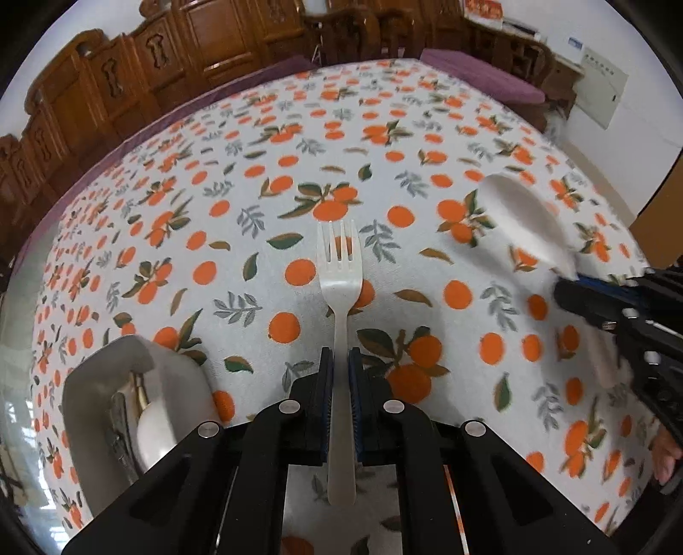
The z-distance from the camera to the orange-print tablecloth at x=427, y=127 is 253mm.
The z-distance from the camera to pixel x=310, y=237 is 193mm.
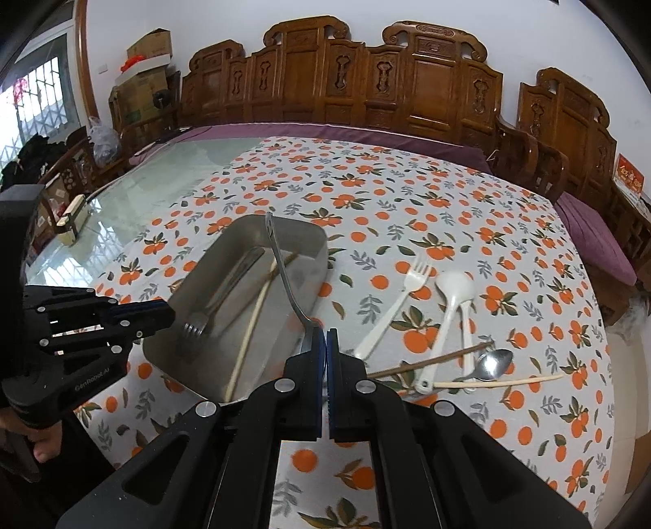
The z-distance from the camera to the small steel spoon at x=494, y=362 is 187mm.
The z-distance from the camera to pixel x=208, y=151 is 658mm.
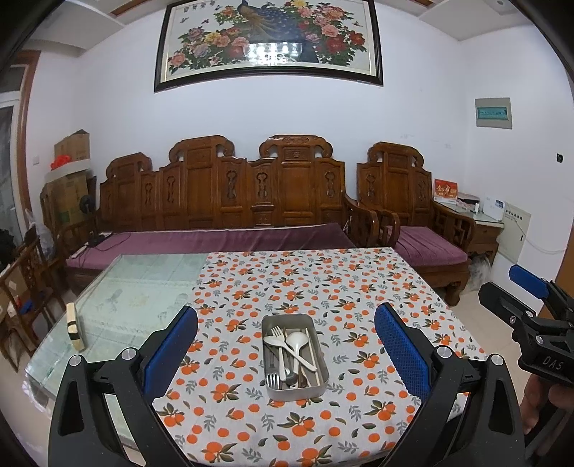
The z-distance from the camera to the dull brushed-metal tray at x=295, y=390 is 338mm.
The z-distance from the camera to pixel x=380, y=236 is 1208mm.
